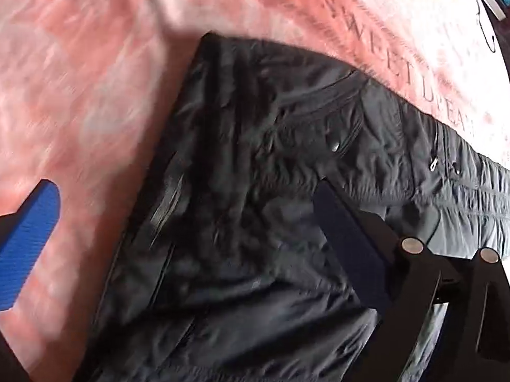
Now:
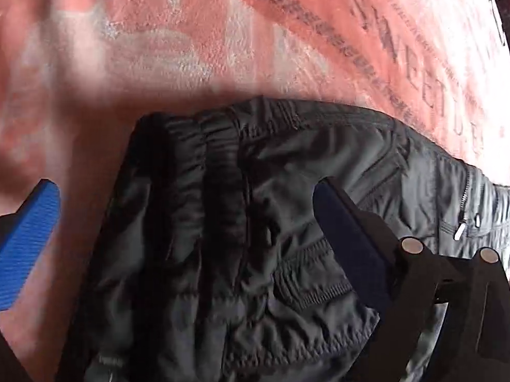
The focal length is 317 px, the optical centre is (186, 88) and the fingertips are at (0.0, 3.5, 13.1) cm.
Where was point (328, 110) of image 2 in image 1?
[304, 51]
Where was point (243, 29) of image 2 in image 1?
[253, 9]
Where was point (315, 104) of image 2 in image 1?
[296, 49]
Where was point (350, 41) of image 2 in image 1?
[320, 21]
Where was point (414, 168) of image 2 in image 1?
[372, 93]
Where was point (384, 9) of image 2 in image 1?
[351, 7]
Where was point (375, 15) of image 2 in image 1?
[343, 10]
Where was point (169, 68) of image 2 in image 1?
[214, 23]
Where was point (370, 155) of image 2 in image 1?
[333, 73]
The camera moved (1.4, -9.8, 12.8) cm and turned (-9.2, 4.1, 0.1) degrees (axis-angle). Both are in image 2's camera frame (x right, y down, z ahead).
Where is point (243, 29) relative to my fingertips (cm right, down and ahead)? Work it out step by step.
In image 1: (253, 9)
Lens distortion: small
Corrected for the turn = (253, 9) rotated by (9.2, -4.1, -0.1) degrees = (232, -47)
Parallax in y = -47 - 29 = -76 px
Pixels from centre = -47 - 88 = -135 px
Depth = (focal length × move down - pixels from centre × move ahead) / parallax = (317 × (-9.8) - (-135) × 12.8) / (-76) = (-3106.6 - (-1728)) / (-76) = -1378.6 / (-76) = 18.1 cm
Right of the camera ≈ 3.4 cm
Down from the camera ≈ -3.5 cm
From the fingertips = (right, down, depth) - fingertips = (3.4, -3.5, 18.1) - (0.0, 3.5, 13.1) = (3.4, -7.0, 5.0) cm
Would the fingertips close on that exact spot? no
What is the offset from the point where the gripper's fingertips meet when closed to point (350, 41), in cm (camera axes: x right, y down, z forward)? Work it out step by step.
In image 1: (320, 21)
Lens distortion: large, but it mostly cancels out here
Corrected for the turn = (320, 21) rotated by (9.2, -4.1, -0.1) degrees = (299, -32)
Parallax in y = -32 - 41 = -73 px
Pixels from centre = -32 - 88 = -120 px
Depth = (focal length × move down - pixels from centre × move ahead) / parallax = (317 × (-9.8) - (-120) × 12.8) / (-73) = (-3106.6 - (-1536)) / (-73) = -1570.6 / (-73) = 21.5 cm
Right of the camera ≈ 12.4 cm
Down from the camera ≈ -3.6 cm
From the fingertips = (right, down, depth) - fingertips = (12.4, -3.6, 21.5) - (0.0, 3.5, 13.1) = (12.4, -7.1, 8.4) cm
Would the fingertips close on that exact spot? no
